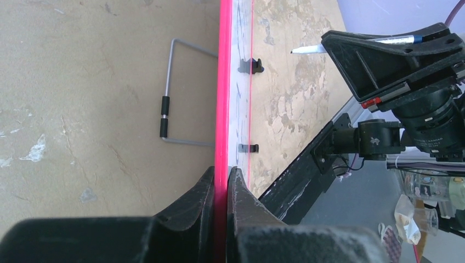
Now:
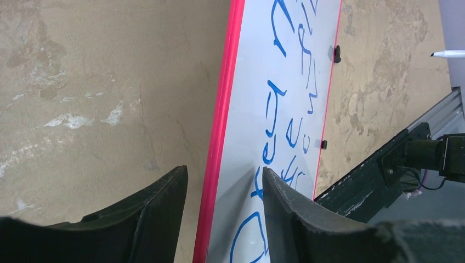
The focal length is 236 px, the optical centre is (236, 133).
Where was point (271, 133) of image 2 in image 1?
moved
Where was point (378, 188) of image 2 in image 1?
[315, 176]
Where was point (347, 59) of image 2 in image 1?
[270, 66]
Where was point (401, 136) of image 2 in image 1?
[327, 128]
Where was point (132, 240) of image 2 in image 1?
on the gripper
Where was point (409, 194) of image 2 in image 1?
[341, 177]
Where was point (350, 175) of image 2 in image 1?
[288, 169]
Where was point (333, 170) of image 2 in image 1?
[273, 167]
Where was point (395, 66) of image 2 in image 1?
[313, 68]
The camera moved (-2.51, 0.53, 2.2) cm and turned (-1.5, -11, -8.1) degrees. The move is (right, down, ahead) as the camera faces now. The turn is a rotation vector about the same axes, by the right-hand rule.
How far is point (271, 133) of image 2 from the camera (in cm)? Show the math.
In image 1: it moved, so can't triangulate
Depth by eye ~ 17.1 cm
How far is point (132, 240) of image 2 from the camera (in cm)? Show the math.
In image 1: it moves with the camera, so can't triangulate
Depth by eye ~ 6.4 cm
